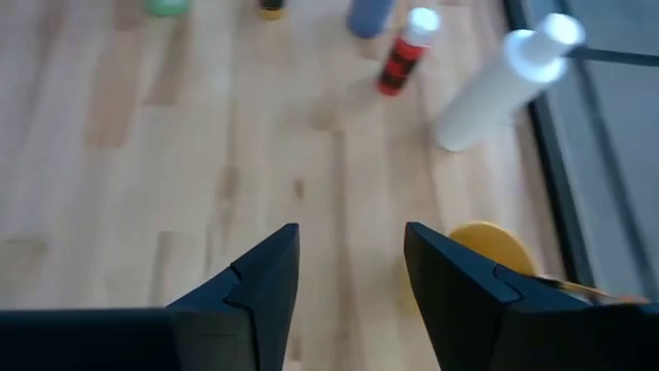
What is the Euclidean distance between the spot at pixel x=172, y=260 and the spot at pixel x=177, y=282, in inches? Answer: I get 0.8 inches.
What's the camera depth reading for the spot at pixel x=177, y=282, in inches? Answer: Roughly 11.5 inches.
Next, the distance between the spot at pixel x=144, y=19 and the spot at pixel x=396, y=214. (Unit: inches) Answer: Close to 13.9 inches.
